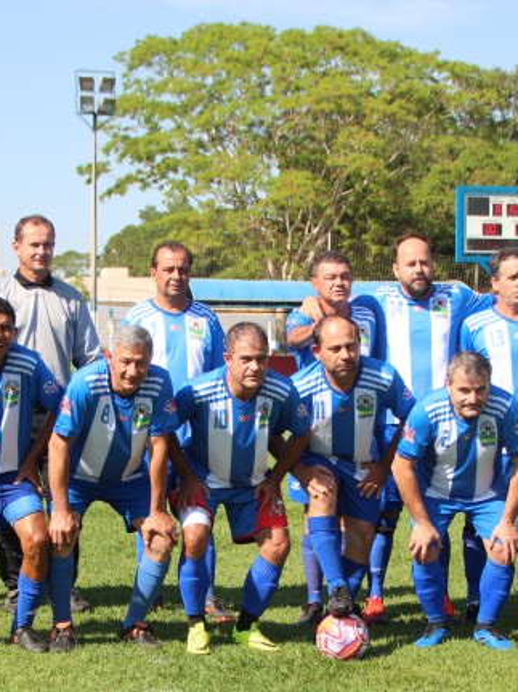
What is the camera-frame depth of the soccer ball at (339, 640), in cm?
585.2
